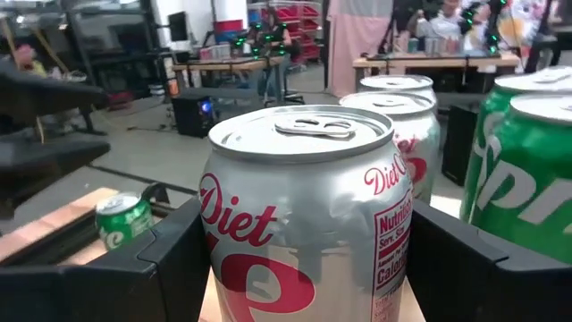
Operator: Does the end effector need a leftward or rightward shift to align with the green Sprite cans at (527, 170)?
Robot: Hmm, right.
